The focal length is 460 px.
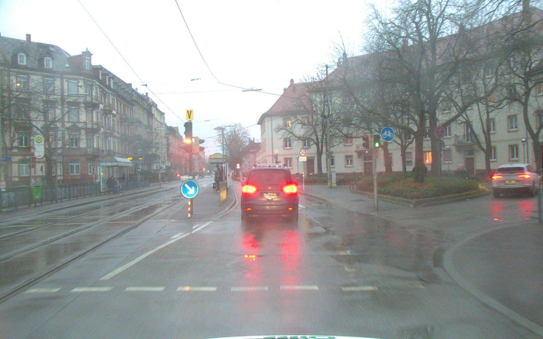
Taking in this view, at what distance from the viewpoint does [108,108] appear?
253 ft

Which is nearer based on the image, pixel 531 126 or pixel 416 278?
pixel 416 278

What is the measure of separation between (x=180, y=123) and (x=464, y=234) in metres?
10.5

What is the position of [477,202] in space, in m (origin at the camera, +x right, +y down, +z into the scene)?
(8.62, 1.44, 19.50)

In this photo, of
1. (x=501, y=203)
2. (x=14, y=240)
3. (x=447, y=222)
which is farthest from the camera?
(x=501, y=203)

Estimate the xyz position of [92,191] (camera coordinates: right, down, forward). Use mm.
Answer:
(-13161, 1664, 32852)

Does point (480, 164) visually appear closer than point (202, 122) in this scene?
No

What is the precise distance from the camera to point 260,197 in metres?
13.6

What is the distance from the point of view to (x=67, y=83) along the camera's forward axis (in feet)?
216

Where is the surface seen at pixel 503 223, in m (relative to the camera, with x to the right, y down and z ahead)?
(6.19, 1.46, 12.41)

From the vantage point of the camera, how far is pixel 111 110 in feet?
246

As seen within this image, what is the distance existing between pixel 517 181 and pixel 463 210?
805 centimetres

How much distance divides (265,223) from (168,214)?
4.08 m

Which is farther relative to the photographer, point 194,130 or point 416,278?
point 194,130

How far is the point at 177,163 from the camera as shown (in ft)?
52.2

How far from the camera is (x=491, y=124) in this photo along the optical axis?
5170cm

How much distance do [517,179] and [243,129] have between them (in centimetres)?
1369

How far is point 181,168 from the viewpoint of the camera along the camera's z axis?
1596 centimetres

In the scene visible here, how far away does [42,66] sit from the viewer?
210ft

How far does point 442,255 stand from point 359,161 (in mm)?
59331

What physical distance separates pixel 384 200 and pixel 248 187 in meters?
10.5

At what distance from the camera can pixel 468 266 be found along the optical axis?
7.23m

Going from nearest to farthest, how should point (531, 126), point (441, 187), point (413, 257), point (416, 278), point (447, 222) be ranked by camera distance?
point (416, 278)
point (413, 257)
point (447, 222)
point (441, 187)
point (531, 126)
